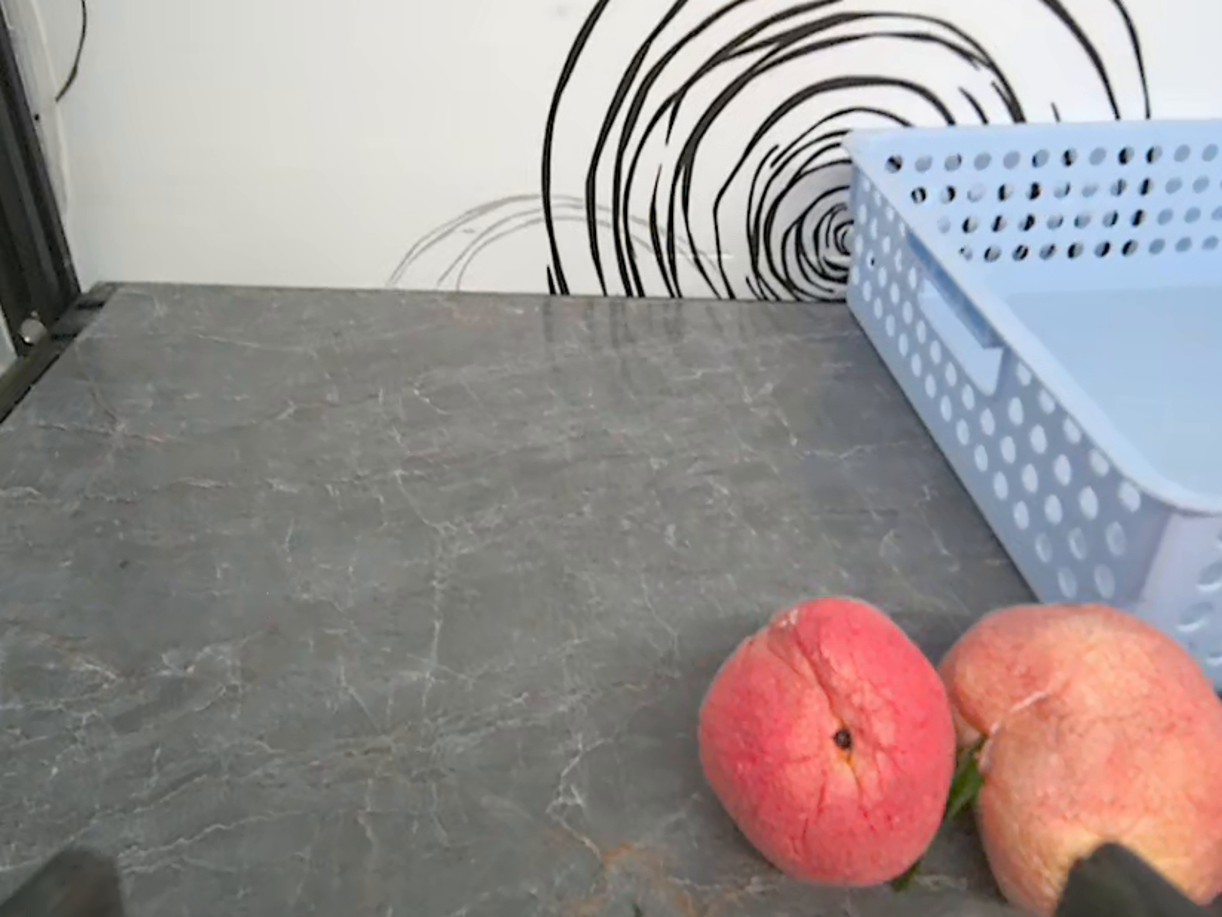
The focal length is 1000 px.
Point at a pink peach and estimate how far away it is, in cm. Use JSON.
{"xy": [826, 757], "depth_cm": 23.5}
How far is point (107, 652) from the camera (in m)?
0.320
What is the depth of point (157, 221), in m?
0.545
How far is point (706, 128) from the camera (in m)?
0.516
